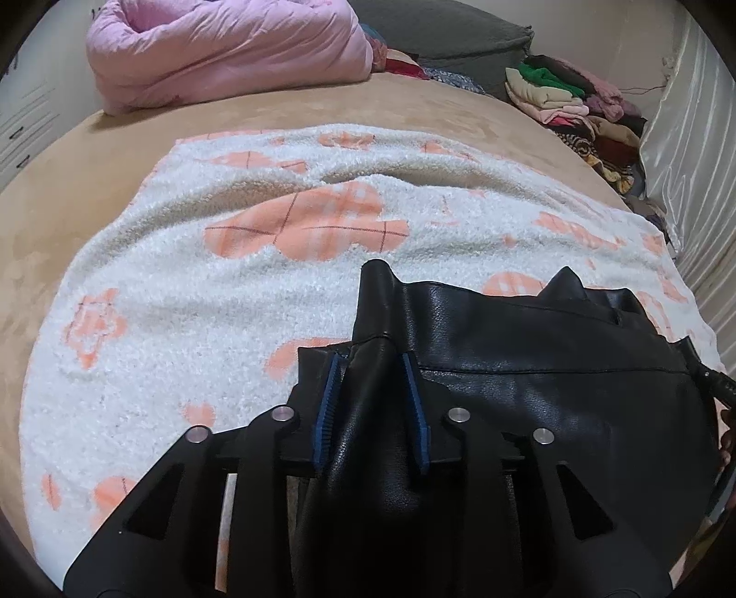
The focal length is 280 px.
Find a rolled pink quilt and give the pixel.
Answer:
(231, 47)

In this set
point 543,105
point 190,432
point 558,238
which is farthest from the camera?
point 543,105

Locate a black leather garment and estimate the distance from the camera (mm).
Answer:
(552, 368), 137 mm

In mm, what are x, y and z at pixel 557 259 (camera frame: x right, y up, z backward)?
(199, 35, -247)

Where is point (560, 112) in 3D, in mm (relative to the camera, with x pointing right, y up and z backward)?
(998, 937, -979)

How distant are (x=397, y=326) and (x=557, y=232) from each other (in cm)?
27.5

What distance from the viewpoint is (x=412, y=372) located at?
101 mm

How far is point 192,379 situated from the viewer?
12.1cm

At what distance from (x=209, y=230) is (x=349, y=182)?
4.76 inches

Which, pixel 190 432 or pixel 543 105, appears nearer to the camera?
pixel 190 432

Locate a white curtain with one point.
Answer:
(689, 152)

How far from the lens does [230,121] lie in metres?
0.365

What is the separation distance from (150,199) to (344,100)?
1.602ft

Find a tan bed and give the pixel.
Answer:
[116, 152]

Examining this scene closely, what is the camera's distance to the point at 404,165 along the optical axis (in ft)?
0.856

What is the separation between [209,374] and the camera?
12.5 centimetres

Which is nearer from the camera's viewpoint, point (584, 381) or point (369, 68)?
point (584, 381)

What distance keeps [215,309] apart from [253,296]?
25 millimetres

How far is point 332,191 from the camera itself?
8.51 inches

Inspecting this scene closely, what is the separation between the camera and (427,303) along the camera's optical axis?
14.6 cm

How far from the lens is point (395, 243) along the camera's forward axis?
0.668 ft
